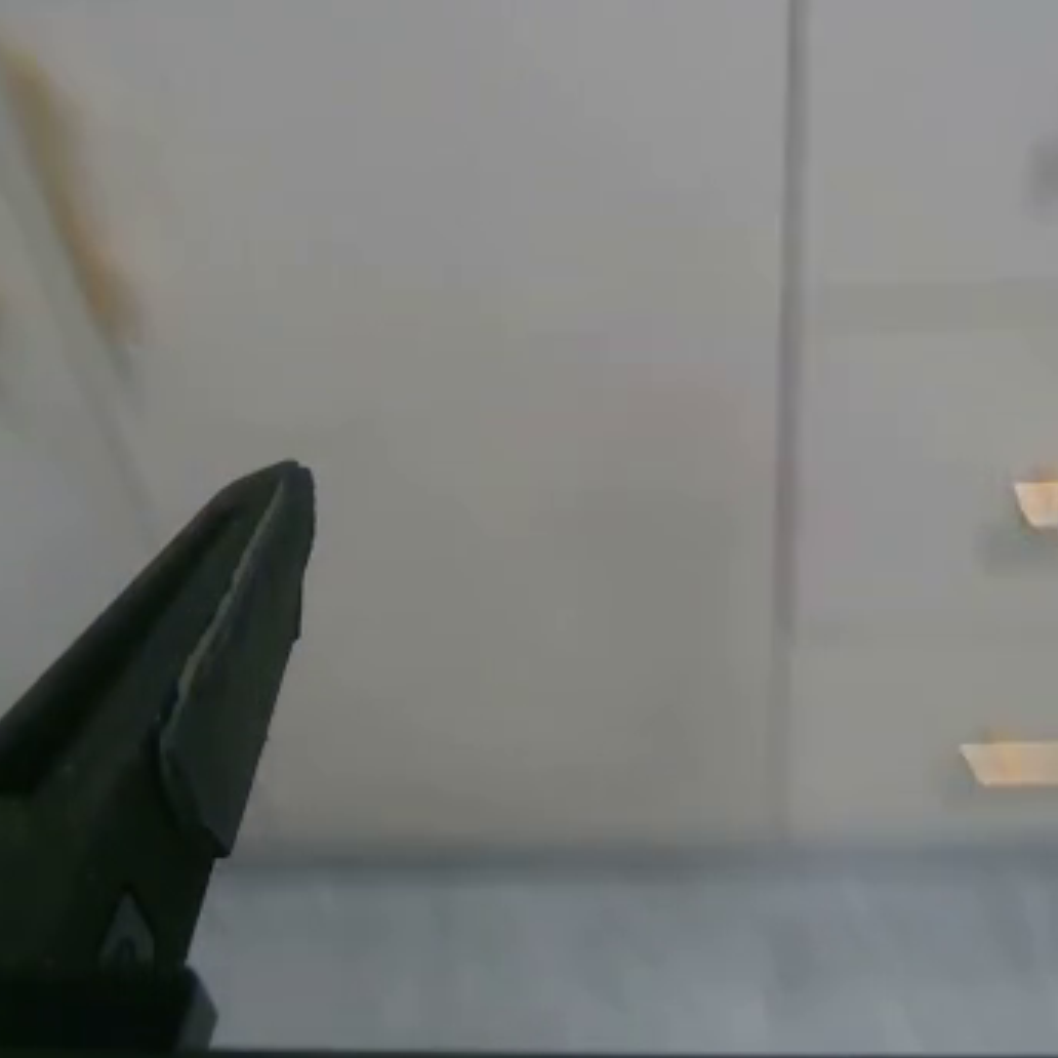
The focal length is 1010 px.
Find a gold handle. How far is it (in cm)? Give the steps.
Pixel: (44, 112)
Edge pixels: (17, 47), (126, 342)
Size in pixels = √((126 - 17)² + (342 - 47)²) = 314 px
True size ≈ 14.0 cm
Distance from the camera = focal length · true size / size in pixels = 1010 · 14.0 / 314 = 45.0 cm
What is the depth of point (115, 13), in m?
0.431
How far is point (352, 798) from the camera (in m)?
0.726
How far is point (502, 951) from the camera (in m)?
0.814
